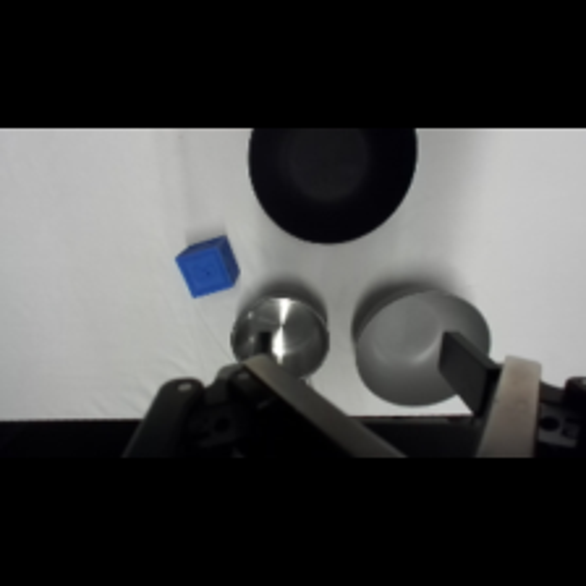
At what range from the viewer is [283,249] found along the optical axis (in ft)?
1.416

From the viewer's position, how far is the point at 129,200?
0.406 metres

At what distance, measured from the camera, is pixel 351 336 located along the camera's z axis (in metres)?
0.482

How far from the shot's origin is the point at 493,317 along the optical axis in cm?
47.2

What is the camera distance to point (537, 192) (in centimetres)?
40.5

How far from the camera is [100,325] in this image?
1.553 ft

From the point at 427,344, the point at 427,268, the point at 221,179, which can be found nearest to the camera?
the point at 221,179

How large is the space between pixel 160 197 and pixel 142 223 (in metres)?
0.044

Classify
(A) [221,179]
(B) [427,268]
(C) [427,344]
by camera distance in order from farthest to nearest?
(C) [427,344] > (B) [427,268] > (A) [221,179]

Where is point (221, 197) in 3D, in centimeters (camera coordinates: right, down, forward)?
(-9.4, -12.8, 40.6)

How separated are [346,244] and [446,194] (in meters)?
0.140

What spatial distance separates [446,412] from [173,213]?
523mm

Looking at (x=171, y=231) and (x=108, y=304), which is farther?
(x=108, y=304)

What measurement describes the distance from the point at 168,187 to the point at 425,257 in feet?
1.154

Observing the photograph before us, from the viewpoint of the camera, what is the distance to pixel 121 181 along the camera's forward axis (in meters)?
0.398

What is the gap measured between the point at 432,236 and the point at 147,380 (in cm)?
48.3

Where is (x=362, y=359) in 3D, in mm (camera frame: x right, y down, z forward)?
(97, 90, 451)

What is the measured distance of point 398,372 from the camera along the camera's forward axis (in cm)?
48.1

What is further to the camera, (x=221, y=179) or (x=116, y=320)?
(x=116, y=320)

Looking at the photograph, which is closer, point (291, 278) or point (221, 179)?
point (221, 179)

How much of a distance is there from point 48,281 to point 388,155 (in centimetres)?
48.5

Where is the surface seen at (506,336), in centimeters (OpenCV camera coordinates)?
(32.4, 6.0, 48.3)

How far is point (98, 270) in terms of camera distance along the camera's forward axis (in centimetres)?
44.1
